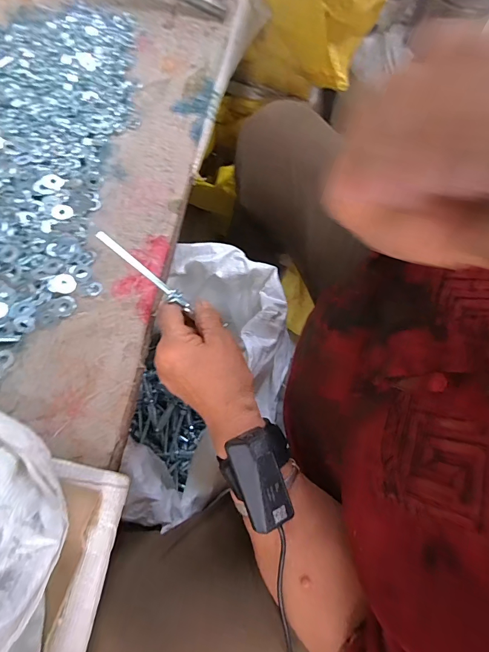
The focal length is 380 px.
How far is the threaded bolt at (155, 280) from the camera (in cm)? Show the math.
Endpoints: (98, 231), (198, 327)
True size ≈ 12.6 cm
Size in pixels = √((198 - 98)² + (327 - 231)²) = 139 px
Distance = focal length × true size / size in pixels = 380 × 12.6 / 139 = 34.4 cm
